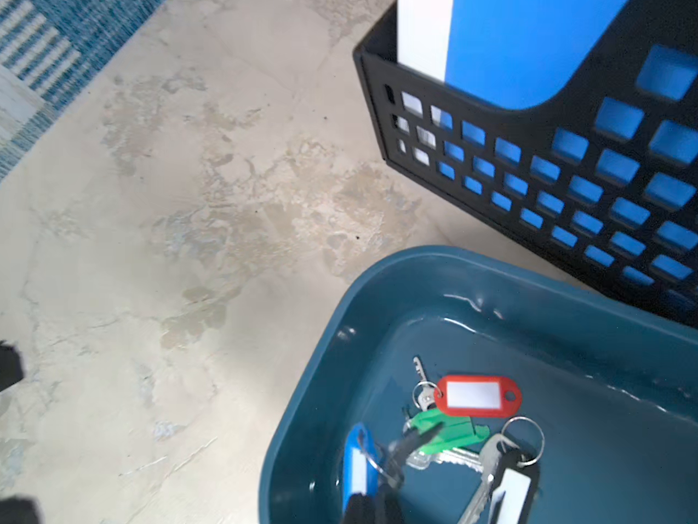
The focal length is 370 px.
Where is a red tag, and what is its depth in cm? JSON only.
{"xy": [464, 395], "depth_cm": 21.9}
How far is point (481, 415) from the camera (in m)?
0.216
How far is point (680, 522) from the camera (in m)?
0.183
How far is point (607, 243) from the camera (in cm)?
19.2
